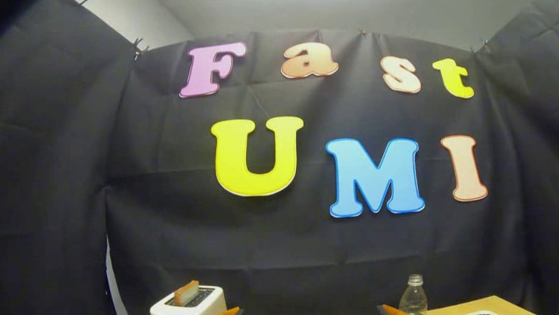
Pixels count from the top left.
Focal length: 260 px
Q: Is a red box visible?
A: no
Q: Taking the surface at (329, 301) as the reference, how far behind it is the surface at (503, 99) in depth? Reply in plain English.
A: The range offset of the surface at (503, 99) beyond the surface at (329, 301) is 15.8 cm.
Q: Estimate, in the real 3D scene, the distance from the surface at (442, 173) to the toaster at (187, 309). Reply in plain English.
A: The Euclidean distance from the surface at (442, 173) to the toaster at (187, 309) measures 89.4 cm.
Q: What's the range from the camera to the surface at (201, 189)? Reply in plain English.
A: The surface at (201, 189) has a depth from the camera of 77.8 cm.
